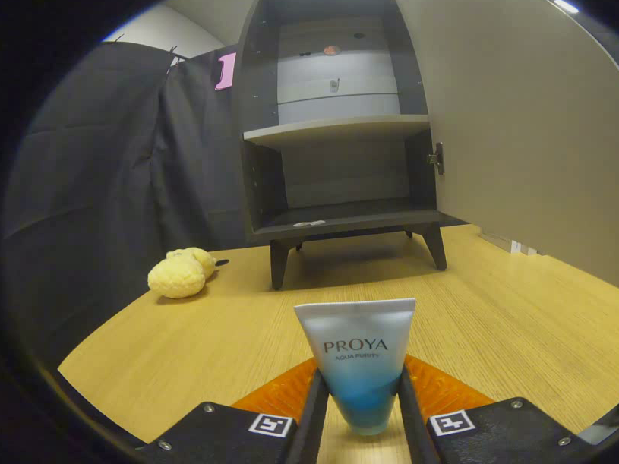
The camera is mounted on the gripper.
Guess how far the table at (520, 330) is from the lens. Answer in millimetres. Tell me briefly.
From the lens, the table at (520, 330) is about 191 millimetres away.

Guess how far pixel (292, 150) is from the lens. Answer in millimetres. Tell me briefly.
From the lens, pixel (292, 150) is about 619 millimetres away.

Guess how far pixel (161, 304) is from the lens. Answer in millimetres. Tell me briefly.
From the lens, pixel (161, 304) is about 479 millimetres away.

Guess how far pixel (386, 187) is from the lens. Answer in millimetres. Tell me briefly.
From the lens, pixel (386, 187) is about 611 millimetres away.

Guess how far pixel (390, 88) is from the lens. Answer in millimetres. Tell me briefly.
From the lens, pixel (390, 88) is about 577 millimetres away.

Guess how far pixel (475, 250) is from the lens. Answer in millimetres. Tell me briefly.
From the lens, pixel (475, 250) is about 492 millimetres away.

